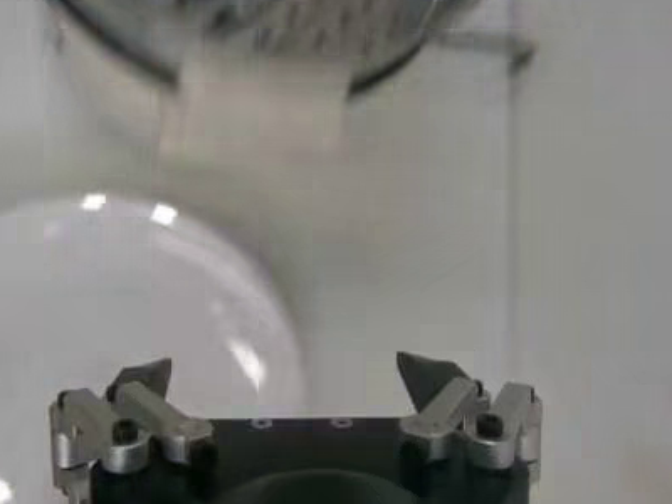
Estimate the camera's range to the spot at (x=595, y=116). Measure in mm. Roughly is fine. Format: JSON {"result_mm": 471}
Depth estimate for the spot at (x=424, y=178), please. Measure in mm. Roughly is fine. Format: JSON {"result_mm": 520}
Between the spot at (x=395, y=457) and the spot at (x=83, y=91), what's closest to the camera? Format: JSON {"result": "spot at (x=395, y=457)"}
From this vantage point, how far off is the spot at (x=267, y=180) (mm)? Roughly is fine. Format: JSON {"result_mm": 465}
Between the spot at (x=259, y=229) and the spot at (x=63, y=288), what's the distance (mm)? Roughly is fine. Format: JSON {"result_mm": 161}
